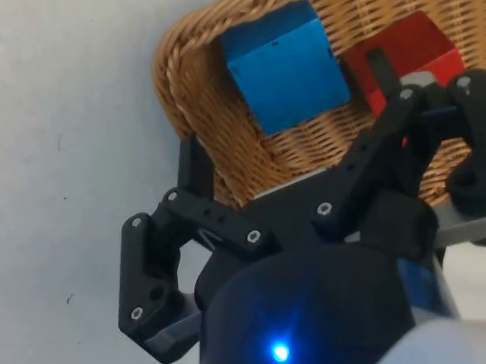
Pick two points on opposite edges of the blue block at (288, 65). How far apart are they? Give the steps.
Real span ≈ 4.8 cm
Opposite edges: (239, 87), (330, 48)
Span in the image = √((330 - 239)² + (87 - 48)²) = 99 px
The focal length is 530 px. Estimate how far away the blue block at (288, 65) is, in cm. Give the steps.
Depth = focal length · real span / span in the image = 530 · 4.8 / 99 = 25.7 cm
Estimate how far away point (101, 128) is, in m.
0.36
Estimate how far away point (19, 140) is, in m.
0.36
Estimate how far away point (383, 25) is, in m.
0.31
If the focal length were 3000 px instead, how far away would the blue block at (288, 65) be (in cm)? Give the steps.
Depth = focal length · real span / span in the image = 3000 · 4.8 / 99 = 145.5 cm
